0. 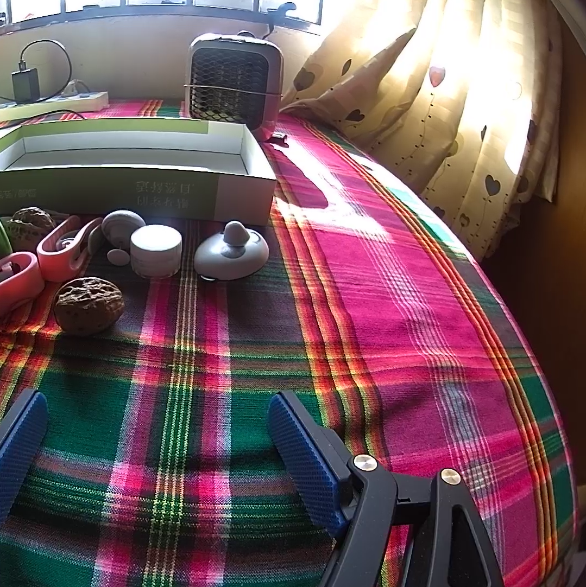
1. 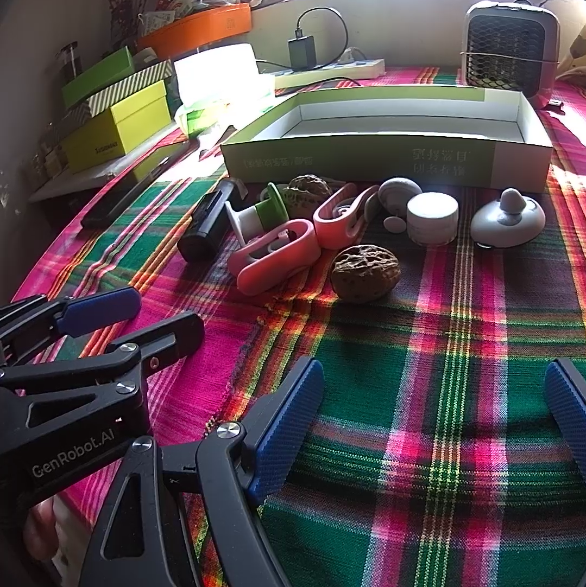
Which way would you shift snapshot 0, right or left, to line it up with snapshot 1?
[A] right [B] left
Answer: A
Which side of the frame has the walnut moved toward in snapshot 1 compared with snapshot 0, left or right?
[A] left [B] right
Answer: B
